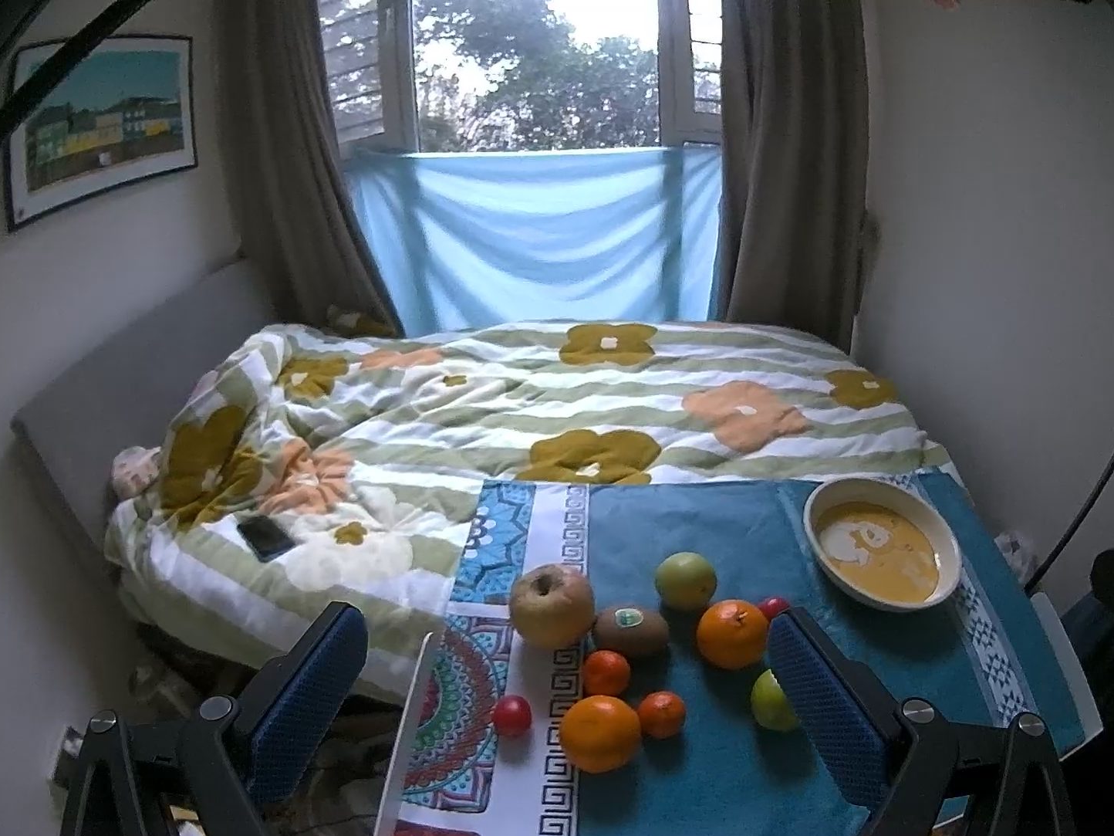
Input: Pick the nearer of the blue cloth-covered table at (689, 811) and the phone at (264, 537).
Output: the blue cloth-covered table
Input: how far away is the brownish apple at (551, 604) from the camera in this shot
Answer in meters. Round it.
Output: ~0.36 m
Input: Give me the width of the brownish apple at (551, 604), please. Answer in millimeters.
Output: ~67 mm
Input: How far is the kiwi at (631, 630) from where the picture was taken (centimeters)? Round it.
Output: ~36 cm
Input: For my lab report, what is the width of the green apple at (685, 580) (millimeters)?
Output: ~55 mm
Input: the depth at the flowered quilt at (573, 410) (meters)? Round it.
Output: ~1.07 m
